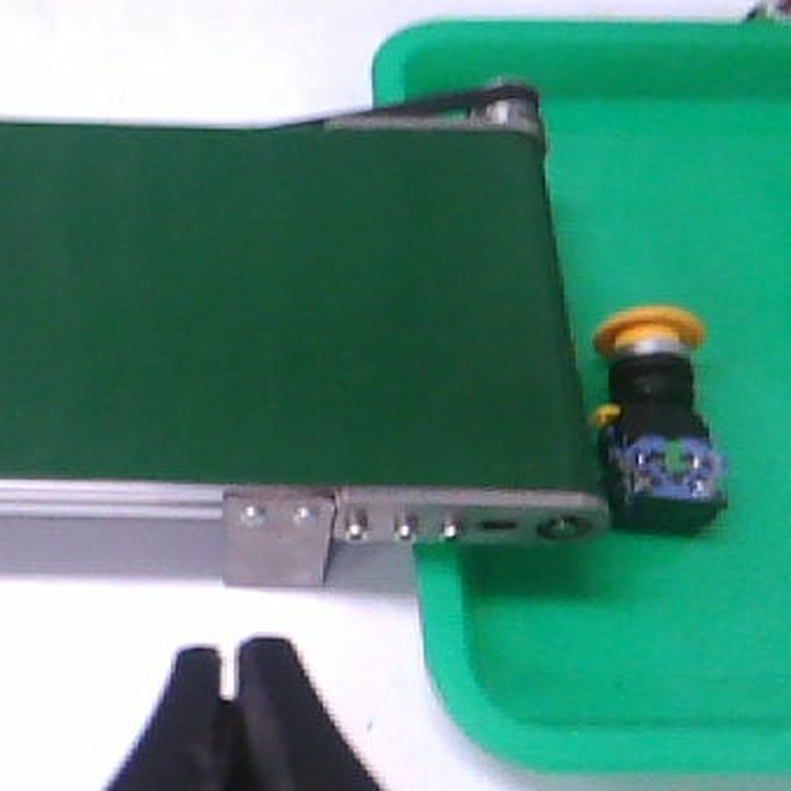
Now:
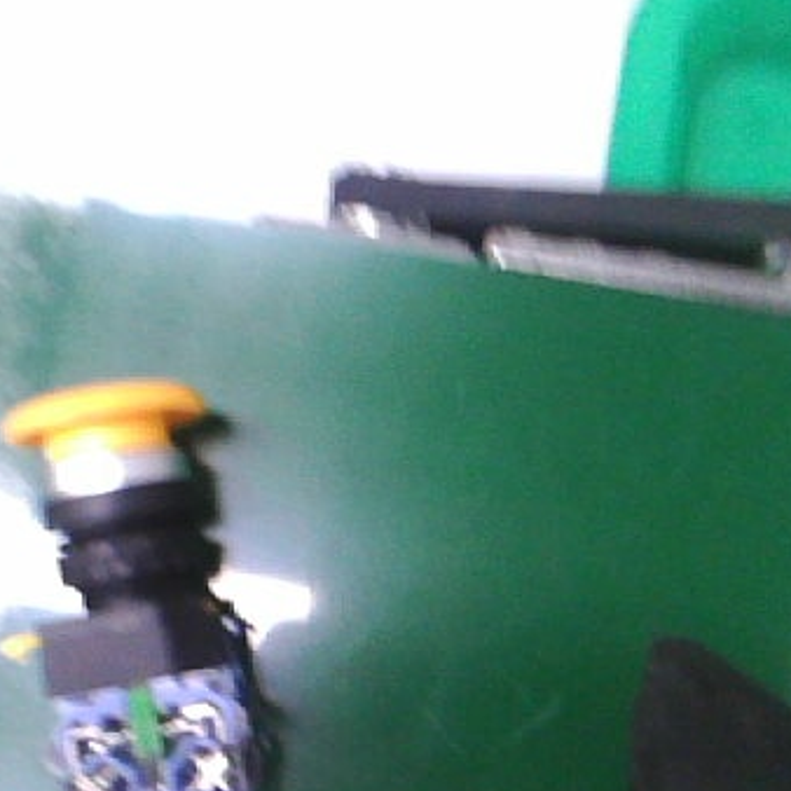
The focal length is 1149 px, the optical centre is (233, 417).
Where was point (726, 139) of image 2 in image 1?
hidden
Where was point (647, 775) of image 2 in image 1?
on the gripper
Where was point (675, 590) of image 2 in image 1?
[466, 252]
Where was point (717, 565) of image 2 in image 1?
[485, 237]
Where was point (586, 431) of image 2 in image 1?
[398, 186]
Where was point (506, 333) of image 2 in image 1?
[342, 147]
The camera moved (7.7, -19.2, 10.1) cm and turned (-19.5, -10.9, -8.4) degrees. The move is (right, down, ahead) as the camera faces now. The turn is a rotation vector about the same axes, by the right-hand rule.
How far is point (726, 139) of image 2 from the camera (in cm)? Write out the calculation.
Same point in image 1: hidden, so can't triangulate
Depth ~ 29.9 cm
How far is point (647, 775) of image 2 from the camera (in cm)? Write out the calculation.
Same point in image 1: it moves with the camera, so can't triangulate
Depth ~ 10.8 cm
